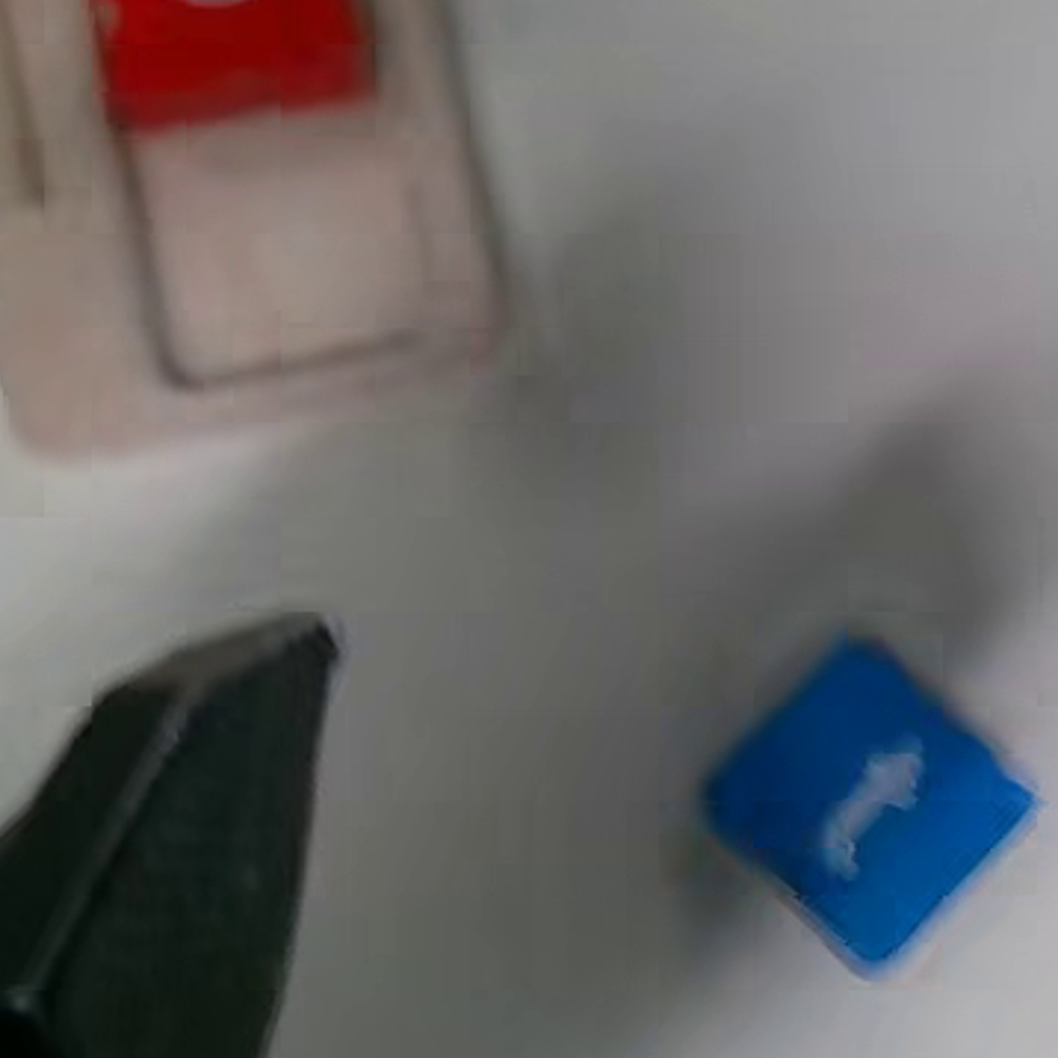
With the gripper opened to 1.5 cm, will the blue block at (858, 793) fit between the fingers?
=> nope
